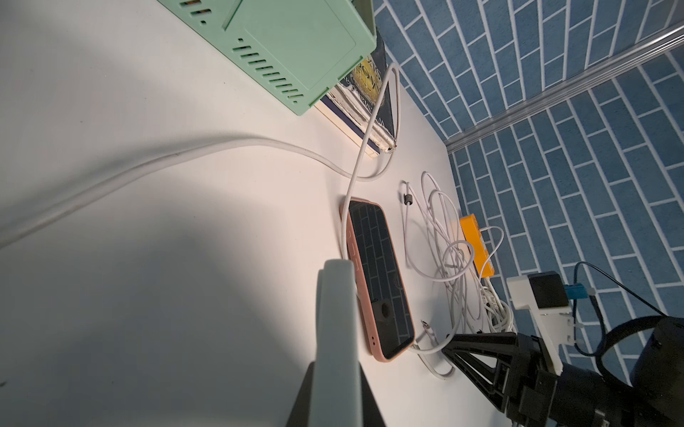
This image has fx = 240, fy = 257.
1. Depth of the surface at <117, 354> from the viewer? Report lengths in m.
0.099m.
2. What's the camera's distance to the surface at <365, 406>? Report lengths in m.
0.061m.
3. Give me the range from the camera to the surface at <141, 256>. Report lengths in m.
0.113m.
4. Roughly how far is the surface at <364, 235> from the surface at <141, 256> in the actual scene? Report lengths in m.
0.176m.
